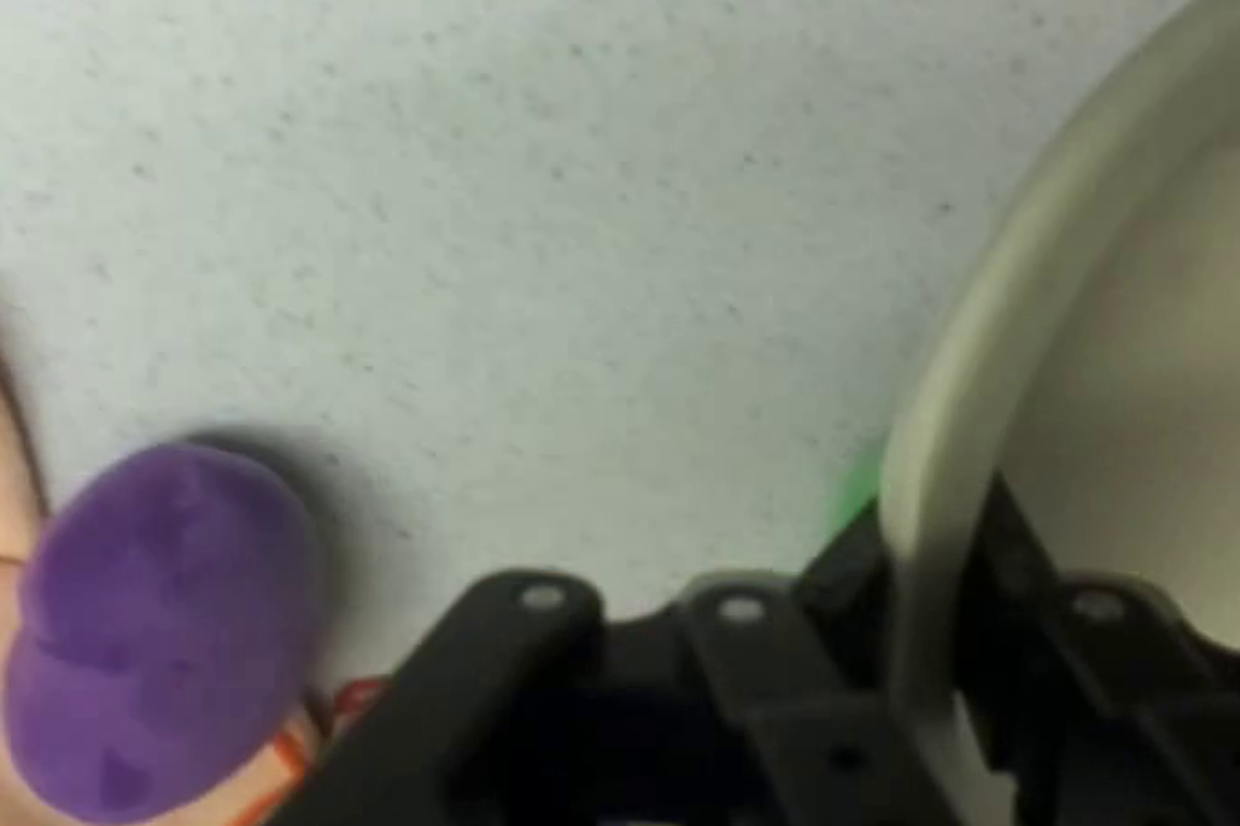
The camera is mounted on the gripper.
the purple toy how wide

6.8 cm.

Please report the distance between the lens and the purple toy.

29.7 cm.

